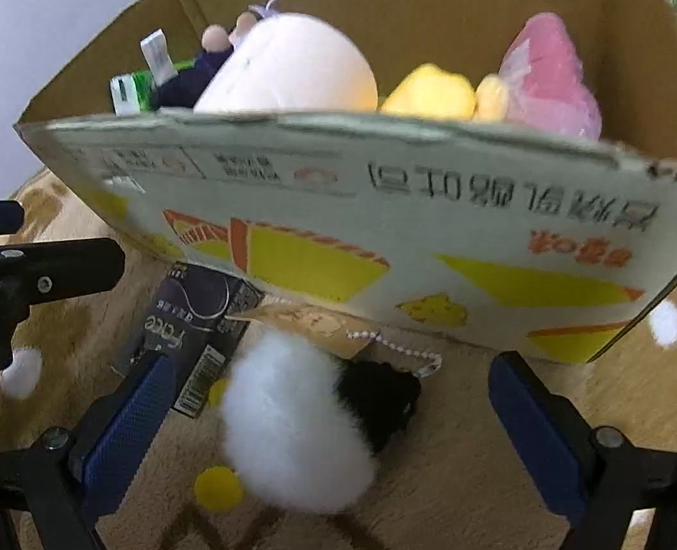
### Find the distance between the point at x=431, y=218 and the point at x=342, y=42. Measure in metres. Leave out the unit.
0.062

### What distance separates the point at x=342, y=42 from the camera in metres? Leave out the unit.
0.101

### Which is the more distant of the point at x=495, y=368 and the point at x=64, y=500?
point at x=495, y=368

### how far is it the point at x=44, y=321 to the point at x=84, y=329
Measure in metres. Leave out the unit.
0.045

### Give me the range from the camera to the point at x=129, y=134. Measure in metres. Leave out the unit.
0.089

### Report the depth value at the point at x=84, y=329. Measure in metres. Leave out the unit.
0.195

